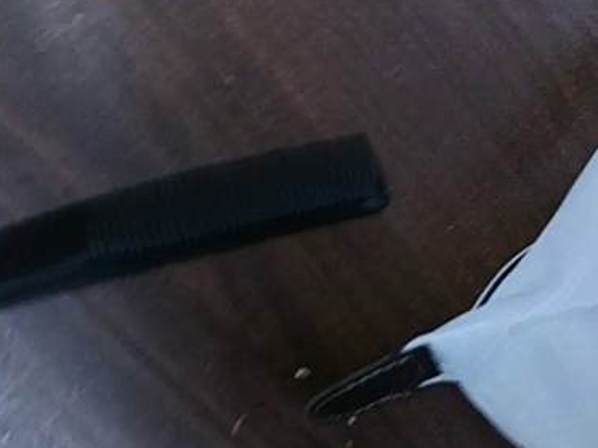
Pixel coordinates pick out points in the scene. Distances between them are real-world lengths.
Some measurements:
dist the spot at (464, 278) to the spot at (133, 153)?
around 10.8 centimeters
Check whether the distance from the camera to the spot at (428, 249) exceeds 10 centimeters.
yes
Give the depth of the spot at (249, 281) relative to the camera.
around 15.6 centimeters
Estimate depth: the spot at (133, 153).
around 15.3 centimeters
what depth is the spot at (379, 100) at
around 16.8 centimeters
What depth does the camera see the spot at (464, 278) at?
around 16.8 centimeters
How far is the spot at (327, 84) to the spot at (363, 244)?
around 5.0 centimeters
